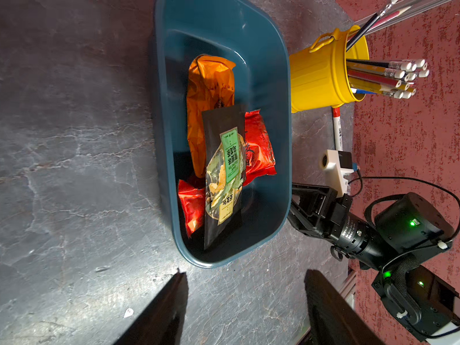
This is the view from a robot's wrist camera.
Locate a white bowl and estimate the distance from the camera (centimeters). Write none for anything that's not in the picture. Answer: none
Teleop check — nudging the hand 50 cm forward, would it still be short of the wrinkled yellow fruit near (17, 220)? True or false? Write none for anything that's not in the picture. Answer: none
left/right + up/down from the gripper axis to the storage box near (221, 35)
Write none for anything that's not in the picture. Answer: left by 3.1 cm, up by 11.9 cm
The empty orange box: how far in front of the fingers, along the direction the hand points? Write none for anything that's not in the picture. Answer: none
